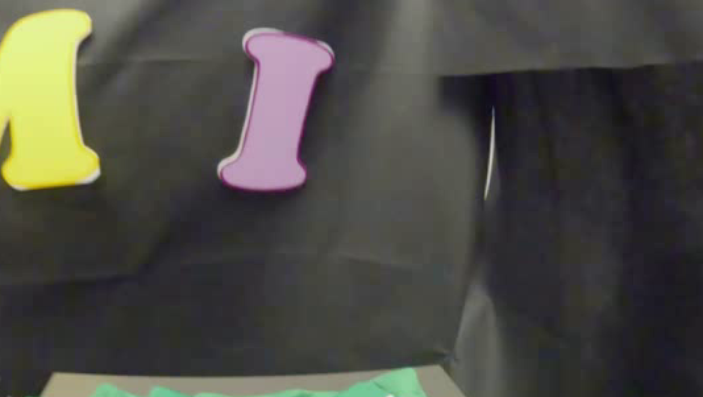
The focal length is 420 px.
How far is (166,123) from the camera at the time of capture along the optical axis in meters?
0.58

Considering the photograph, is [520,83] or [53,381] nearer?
[53,381]

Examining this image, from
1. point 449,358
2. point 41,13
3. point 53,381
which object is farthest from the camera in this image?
point 449,358

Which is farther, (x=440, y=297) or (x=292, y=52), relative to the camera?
(x=440, y=297)

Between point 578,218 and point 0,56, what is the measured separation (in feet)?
2.92

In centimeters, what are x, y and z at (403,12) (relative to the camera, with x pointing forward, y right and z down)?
(69.3, 11.7, -38.6)

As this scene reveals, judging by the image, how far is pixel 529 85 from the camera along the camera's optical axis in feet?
2.03

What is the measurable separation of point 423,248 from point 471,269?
117mm

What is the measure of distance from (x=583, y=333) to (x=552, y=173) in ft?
0.87

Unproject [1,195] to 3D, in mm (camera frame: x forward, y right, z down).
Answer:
(487, -520, -34)

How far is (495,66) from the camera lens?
23.26 inches

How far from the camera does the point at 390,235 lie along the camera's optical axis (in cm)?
72.1

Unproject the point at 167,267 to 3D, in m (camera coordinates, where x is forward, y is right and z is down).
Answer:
(0.611, -0.286, 0.119)

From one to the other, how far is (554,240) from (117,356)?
0.75m

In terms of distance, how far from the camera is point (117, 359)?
59.4 cm

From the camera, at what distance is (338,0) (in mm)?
653

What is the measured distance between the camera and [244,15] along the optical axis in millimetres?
598

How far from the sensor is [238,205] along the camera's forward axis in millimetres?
640

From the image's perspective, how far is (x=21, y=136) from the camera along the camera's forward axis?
0.48 m

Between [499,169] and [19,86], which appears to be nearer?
[19,86]

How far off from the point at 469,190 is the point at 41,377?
87.3 centimetres

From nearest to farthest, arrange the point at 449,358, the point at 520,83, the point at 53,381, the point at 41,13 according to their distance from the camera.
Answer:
the point at 53,381
the point at 41,13
the point at 520,83
the point at 449,358

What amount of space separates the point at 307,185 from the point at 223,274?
0.701 ft
